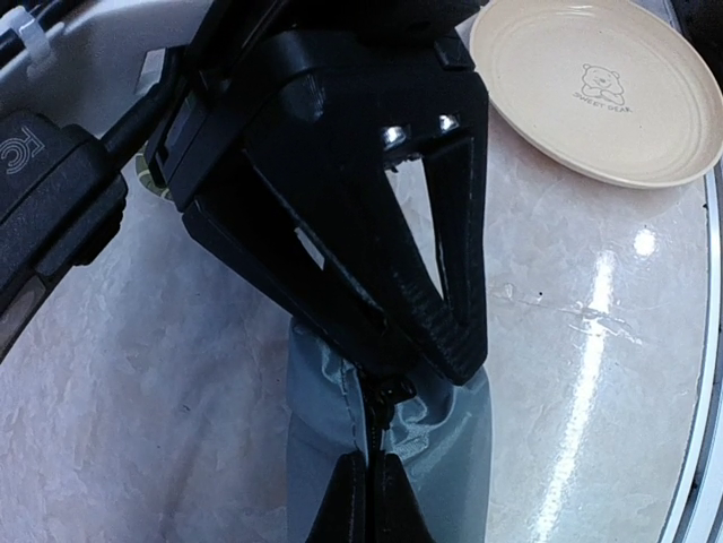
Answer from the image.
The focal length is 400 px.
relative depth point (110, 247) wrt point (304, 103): 22.0 centimetres
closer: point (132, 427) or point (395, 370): Point (395, 370)
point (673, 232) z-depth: 19.9 centimetres
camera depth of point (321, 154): 6.1 centimetres
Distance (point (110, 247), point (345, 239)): 28.6 centimetres
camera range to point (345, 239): 7.3 centimetres
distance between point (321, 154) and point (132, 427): 25.7 centimetres
